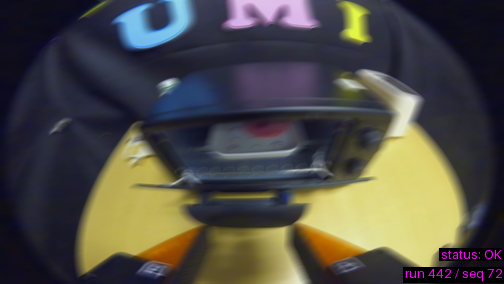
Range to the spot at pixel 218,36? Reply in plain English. The picture puts the spot at pixel 218,36 at a depth of 52.2 cm.
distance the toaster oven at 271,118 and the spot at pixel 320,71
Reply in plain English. As the crow flies, the toaster oven at 271,118 to the spot at pixel 320,71 is 18.7 cm.
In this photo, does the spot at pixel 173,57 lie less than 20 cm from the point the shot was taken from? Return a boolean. false
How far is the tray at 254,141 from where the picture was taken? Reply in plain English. Seen from the camera, the tray at 254,141 lies at a depth of 27.4 cm.
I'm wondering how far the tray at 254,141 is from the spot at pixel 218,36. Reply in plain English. The estimated distance from the tray at 254,141 to the spot at pixel 218,36 is 54.9 cm.
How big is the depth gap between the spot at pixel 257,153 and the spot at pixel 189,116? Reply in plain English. The depth offset of the spot at pixel 257,153 relative to the spot at pixel 189,116 is 9.1 cm.
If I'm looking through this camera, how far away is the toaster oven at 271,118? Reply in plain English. From where the picture was taken, the toaster oven at 271,118 is about 15.1 cm away.
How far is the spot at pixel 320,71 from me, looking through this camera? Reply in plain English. The distance between the lens and the spot at pixel 320,71 is 25.5 cm.
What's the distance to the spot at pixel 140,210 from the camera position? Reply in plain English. The depth of the spot at pixel 140,210 is 26.6 cm.
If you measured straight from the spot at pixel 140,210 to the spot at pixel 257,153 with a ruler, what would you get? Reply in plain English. The 3D distance between the spot at pixel 140,210 and the spot at pixel 257,153 comes to 28.2 cm.
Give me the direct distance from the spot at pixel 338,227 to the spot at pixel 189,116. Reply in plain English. The vector from the spot at pixel 338,227 to the spot at pixel 189,116 has a length of 27.6 cm.
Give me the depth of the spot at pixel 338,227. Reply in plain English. The picture puts the spot at pixel 338,227 at a depth of 20.8 cm.
